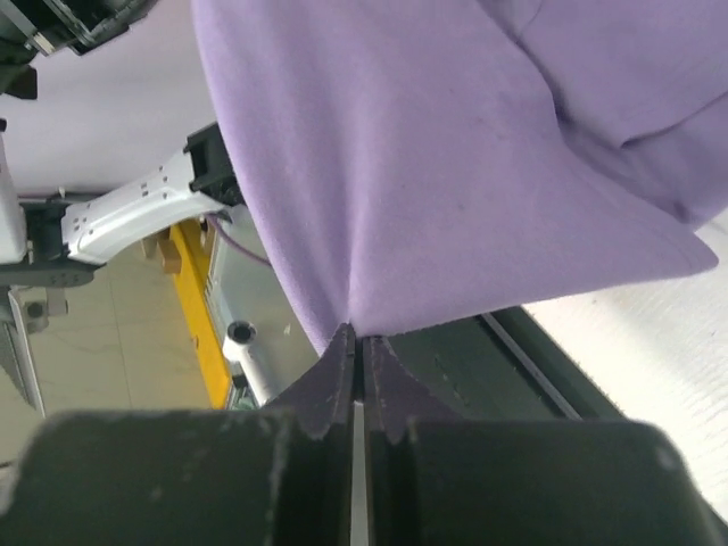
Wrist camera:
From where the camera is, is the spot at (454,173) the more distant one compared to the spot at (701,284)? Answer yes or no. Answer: No
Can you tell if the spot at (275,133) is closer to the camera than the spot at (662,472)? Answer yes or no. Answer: No
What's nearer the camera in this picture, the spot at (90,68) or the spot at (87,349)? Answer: The spot at (90,68)
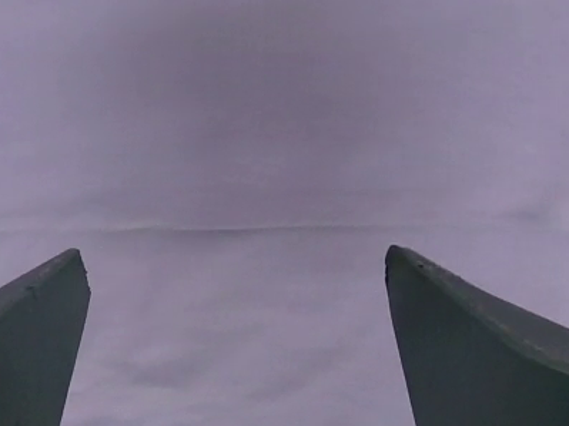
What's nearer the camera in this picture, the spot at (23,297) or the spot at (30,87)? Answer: The spot at (23,297)
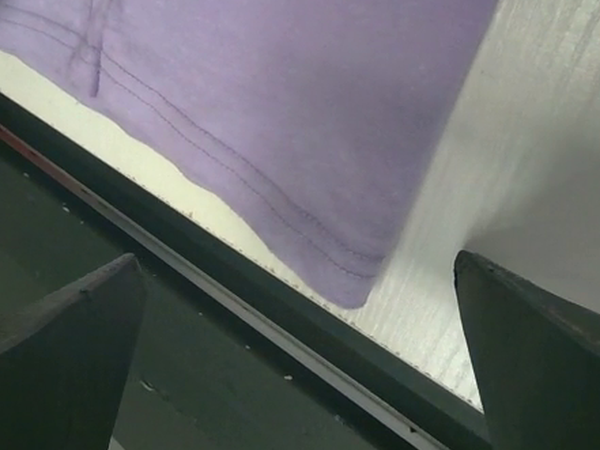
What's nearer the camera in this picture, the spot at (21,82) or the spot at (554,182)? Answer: The spot at (554,182)
